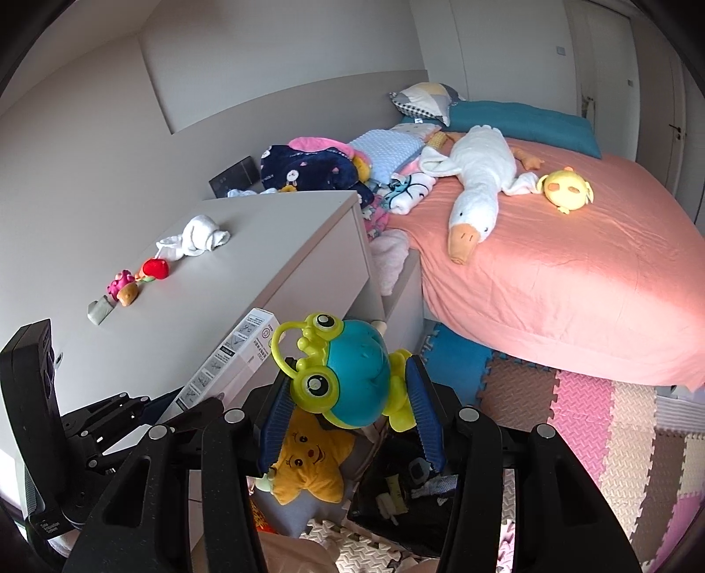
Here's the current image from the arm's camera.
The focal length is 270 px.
Query: Check whether the camera can see a pink bed. Answer in JSON.
Result: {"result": true}
Query: Give me the depth of the point at <318, 75>. In centimetres, please. Answer in JSON.
Result: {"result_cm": 86.6}
Query: Find a black bin. Give the pixel, then the depth in centimetres. Answer in JSON.
Result: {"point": [397, 498], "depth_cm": 62.2}
Query: At which pixel can you see the plush goose, and how far away, in centimetres? Answer in JSON.
Result: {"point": [476, 199], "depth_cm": 66.2}
